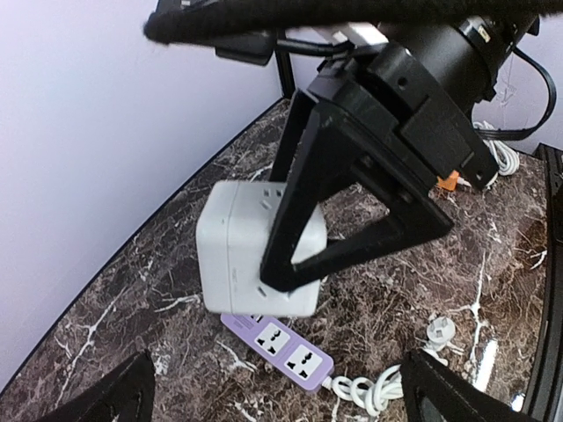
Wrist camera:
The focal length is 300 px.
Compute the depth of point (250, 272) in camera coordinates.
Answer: Roughly 13.0 centimeters.
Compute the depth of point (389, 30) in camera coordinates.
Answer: Roughly 10.1 centimeters.
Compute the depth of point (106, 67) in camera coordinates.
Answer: Roughly 43.7 centimeters.
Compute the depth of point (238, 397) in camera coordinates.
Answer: Roughly 33.1 centimeters.
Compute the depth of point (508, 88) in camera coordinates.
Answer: Roughly 49.3 centimeters.
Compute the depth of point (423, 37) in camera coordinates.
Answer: Roughly 9.3 centimeters.
